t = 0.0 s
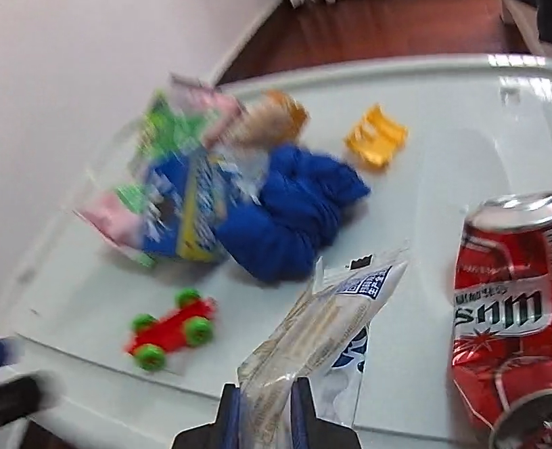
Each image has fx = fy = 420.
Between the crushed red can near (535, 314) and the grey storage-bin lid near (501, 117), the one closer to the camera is the crushed red can.
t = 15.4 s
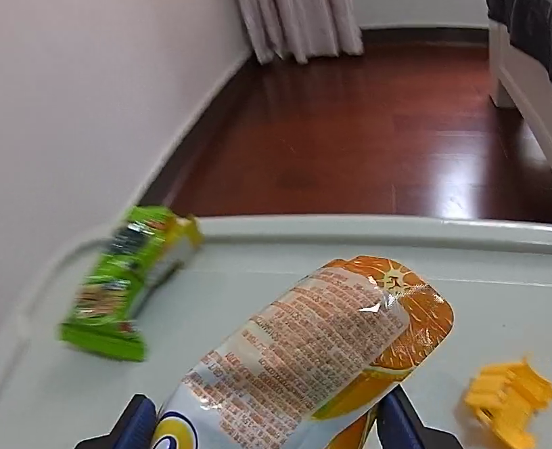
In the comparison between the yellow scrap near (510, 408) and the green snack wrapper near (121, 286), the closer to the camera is the yellow scrap.
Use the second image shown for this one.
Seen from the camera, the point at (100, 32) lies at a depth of 843 mm.
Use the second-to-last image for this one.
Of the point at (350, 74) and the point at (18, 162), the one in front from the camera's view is the point at (350, 74).
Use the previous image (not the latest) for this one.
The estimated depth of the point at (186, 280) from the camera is 326 mm.
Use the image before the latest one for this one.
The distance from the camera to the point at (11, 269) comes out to 685 mm.
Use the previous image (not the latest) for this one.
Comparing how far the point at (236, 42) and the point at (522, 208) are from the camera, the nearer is the point at (522, 208).
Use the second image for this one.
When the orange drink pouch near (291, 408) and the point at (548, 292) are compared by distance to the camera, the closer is the orange drink pouch near (291, 408).
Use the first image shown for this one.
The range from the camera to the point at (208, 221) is 299 mm.
